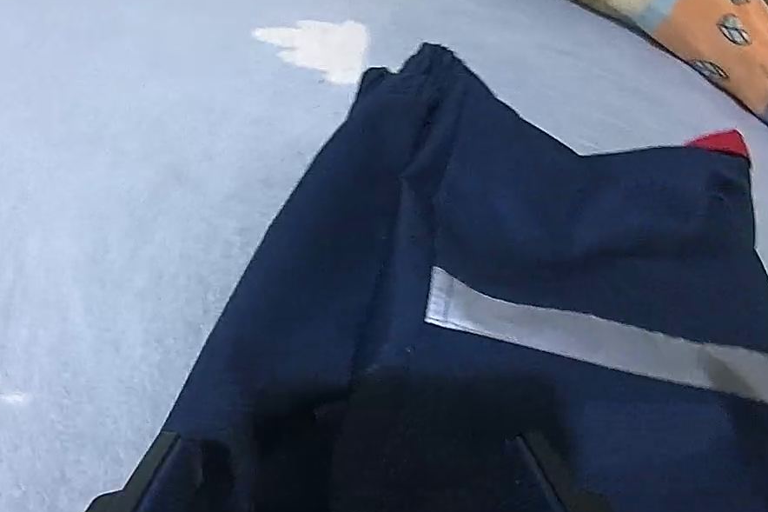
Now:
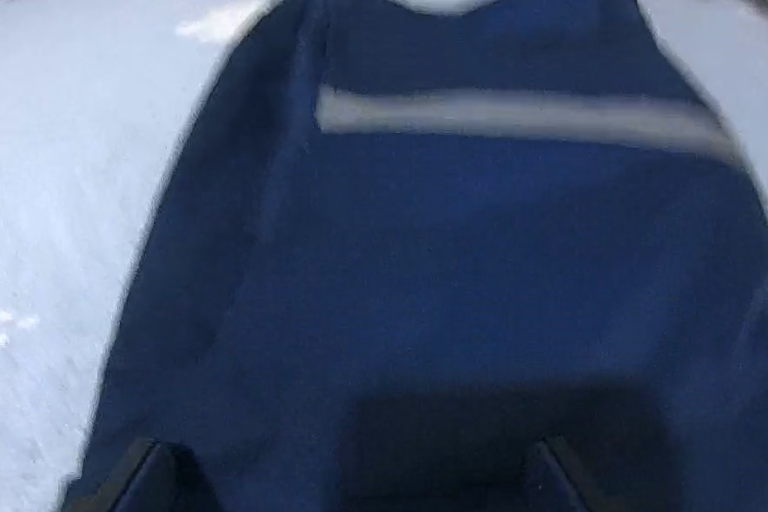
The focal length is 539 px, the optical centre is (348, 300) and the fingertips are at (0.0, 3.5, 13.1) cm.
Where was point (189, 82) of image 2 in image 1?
[258, 114]
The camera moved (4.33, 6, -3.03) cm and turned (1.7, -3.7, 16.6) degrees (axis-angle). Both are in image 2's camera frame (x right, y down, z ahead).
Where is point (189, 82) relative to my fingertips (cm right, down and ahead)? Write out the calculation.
In image 1: (258, 114)
Lens distortion: too large to triangulate
Depth ~ 29.4 cm
Right of the camera ~ -9.5 cm
Down from the camera ~ -13.1 cm
Offset = (right, down, depth) - fingertips = (-9.5, -13.1, 29.4) - (0.0, 3.5, 13.1) = (-9.5, -16.6, 16.3) cm
Between the fingers? no
